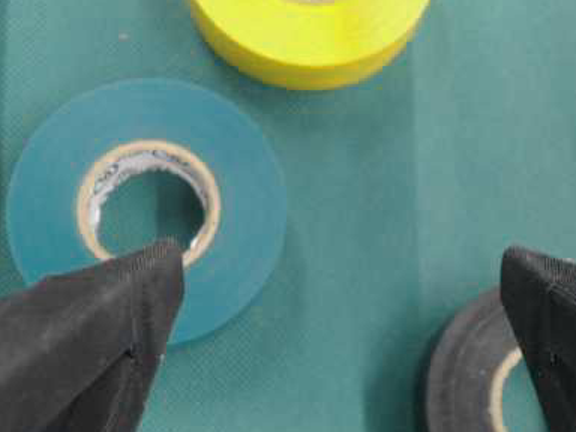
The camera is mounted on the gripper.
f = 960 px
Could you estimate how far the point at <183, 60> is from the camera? About 28.1 centimeters.
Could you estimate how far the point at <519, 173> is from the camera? About 28.0 centimeters.
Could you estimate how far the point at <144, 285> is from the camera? About 14.6 centimeters.
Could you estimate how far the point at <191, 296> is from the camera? About 24.6 centimeters.
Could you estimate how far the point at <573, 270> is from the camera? About 13.9 centimeters.
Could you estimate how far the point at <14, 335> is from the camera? About 11.3 centimeters.
